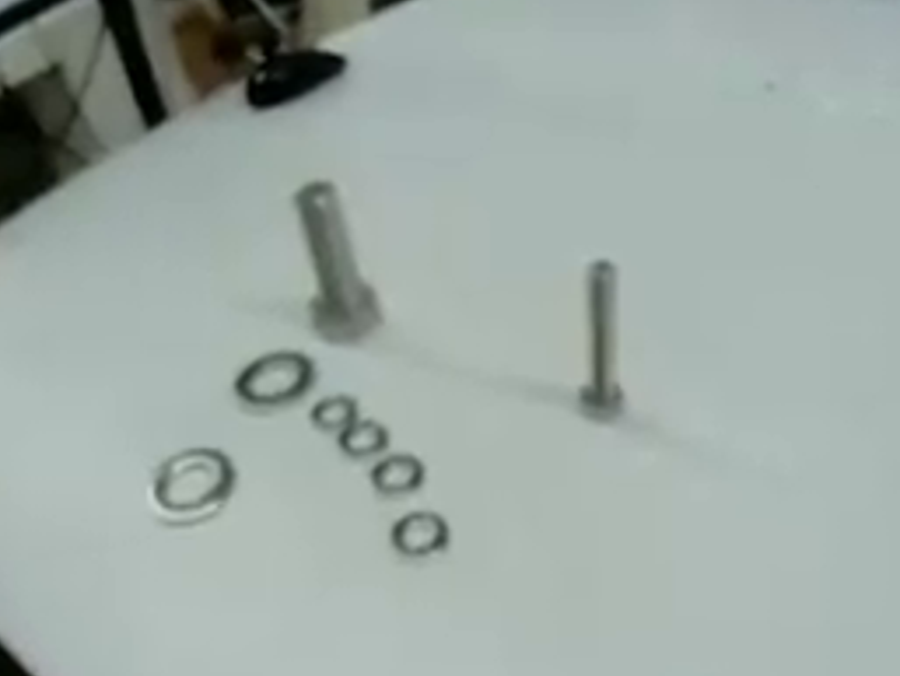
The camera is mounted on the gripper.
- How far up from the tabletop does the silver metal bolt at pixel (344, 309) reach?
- 0.07 m
